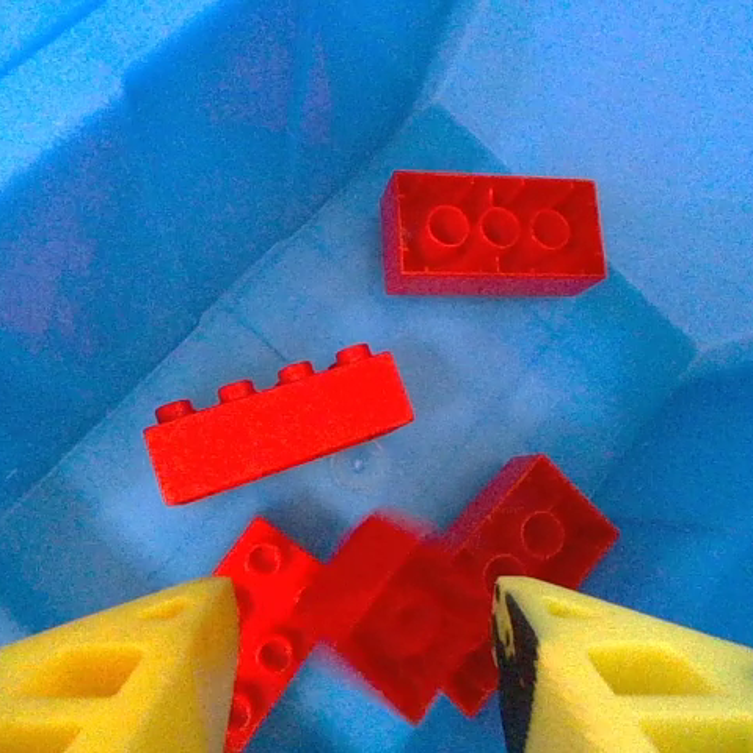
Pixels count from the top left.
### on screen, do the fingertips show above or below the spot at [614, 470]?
below

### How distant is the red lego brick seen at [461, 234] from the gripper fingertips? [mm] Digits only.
120

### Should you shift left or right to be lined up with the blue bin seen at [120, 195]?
left

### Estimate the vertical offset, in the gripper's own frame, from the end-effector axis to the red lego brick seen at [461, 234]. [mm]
31 up

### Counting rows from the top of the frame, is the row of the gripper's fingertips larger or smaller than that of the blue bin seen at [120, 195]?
larger

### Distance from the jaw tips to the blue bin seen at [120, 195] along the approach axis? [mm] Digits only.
31

